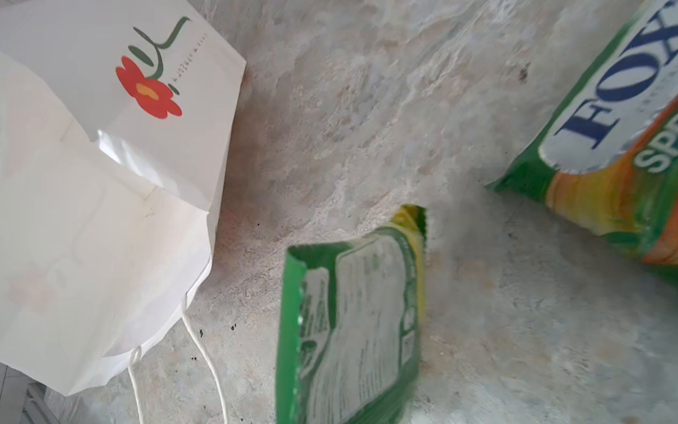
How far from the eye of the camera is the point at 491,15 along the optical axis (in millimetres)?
264

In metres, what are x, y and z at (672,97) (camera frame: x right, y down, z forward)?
(0.132, -0.041, 0.179)

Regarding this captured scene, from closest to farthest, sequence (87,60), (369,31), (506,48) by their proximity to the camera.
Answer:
1. (87,60)
2. (506,48)
3. (369,31)

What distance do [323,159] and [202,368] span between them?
22.0 cm

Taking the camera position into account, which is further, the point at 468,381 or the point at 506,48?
the point at 506,48

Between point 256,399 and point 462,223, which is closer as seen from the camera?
point 462,223

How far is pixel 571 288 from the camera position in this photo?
20.6 cm

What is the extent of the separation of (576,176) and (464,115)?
3.33 inches

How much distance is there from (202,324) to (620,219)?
0.322 metres

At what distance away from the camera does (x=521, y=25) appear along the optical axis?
0.253 m

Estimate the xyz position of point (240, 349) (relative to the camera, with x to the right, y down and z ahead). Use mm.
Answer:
(-91, 118, 304)

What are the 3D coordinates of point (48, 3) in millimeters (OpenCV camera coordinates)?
(-157, -105, 184)

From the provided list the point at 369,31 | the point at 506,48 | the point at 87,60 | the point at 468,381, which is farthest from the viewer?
the point at 369,31

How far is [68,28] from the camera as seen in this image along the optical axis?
18.4 cm

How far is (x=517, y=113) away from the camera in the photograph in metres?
0.241

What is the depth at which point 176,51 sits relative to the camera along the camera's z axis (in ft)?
0.854

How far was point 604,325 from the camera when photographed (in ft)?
0.641

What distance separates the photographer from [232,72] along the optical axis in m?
0.320

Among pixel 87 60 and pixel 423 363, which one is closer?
pixel 87 60

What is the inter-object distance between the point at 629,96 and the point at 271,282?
241 millimetres

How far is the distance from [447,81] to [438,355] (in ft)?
0.554

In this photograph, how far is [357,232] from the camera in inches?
10.80

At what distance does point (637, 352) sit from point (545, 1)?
0.613 ft
